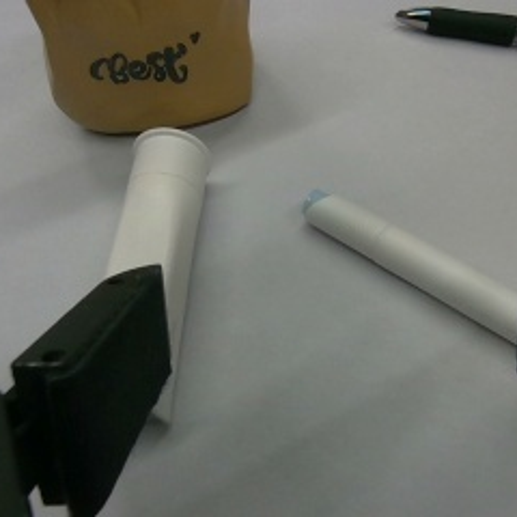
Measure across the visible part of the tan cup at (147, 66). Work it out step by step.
Real span: about 7.2 cm
Opposite edges: (48, 66), (250, 66)
Apparent span = 250 - 48 = 202 px
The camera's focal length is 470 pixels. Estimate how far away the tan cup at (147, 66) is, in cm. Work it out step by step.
Distance from the camera = focal length * real span / apparent span = 470 * 7.2 / 202 = 16.8 cm
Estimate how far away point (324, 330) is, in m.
0.14
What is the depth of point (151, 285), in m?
0.09
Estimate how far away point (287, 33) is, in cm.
23.2
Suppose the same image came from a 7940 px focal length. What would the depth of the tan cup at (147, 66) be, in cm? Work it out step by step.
Distance from the camera = focal length * real span / apparent span = 7940 * 7.2 / 202 = 283.0 cm
